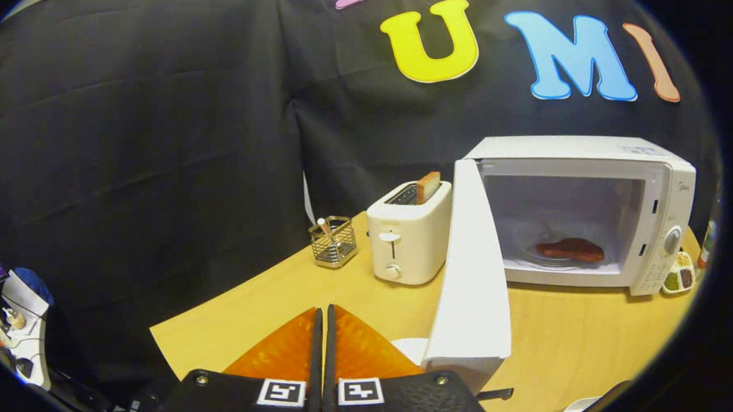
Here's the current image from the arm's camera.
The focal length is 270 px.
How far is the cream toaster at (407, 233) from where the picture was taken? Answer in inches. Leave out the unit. 15.9
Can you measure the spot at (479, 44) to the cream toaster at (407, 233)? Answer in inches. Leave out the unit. 26.4
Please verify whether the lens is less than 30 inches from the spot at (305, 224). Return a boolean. false
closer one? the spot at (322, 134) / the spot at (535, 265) spot at (535, 265)
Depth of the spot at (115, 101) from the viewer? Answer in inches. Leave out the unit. 17.9
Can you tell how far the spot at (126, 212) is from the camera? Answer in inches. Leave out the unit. 21.2
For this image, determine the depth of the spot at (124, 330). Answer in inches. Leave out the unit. 19.6
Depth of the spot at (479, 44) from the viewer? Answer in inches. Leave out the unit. 23.3
